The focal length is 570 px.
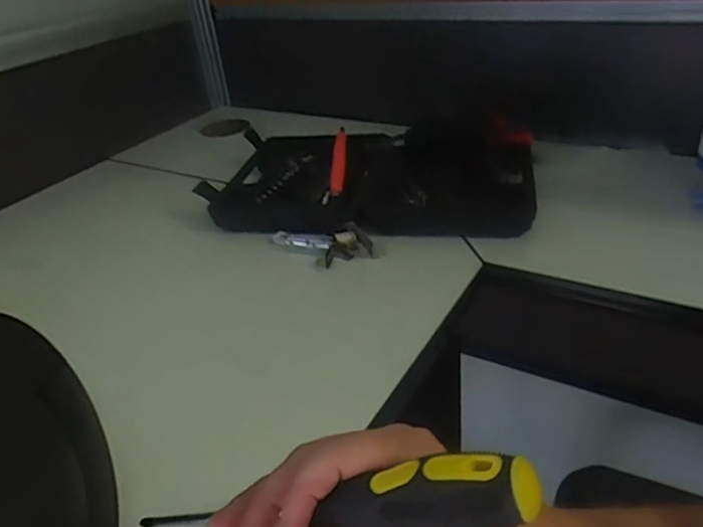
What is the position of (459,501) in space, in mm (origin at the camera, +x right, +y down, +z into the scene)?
(39, 85, 206)

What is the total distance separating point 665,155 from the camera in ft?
2.126

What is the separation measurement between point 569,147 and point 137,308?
53.4cm

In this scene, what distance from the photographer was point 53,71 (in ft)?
3.252

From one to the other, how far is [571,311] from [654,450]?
0.617 ft

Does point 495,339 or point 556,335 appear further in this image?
point 495,339

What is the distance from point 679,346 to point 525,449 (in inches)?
9.34

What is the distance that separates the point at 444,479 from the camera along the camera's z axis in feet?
0.688

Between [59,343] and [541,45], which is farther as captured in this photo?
[541,45]

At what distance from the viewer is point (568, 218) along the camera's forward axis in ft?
1.784

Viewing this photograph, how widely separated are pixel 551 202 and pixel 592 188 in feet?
0.500

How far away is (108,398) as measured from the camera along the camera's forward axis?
23.72 inches

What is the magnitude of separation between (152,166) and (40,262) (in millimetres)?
242

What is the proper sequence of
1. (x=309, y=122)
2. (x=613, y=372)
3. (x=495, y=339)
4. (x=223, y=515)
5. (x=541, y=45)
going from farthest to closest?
(x=309, y=122), (x=541, y=45), (x=495, y=339), (x=613, y=372), (x=223, y=515)

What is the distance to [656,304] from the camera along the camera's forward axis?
45.3 centimetres

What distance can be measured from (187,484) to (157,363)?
135mm

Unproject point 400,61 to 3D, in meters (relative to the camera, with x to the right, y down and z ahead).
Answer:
(0.070, -0.286, 0.816)

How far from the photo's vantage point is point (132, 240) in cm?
60.0

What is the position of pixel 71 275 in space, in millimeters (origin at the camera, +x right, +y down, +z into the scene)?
(-288, 12, 591)

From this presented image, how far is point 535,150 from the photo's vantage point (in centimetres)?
67.1

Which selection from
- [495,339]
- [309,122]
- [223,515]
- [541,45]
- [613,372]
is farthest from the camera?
[309,122]

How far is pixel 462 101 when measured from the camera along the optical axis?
87.1 cm

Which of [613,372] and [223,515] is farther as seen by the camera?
[613,372]
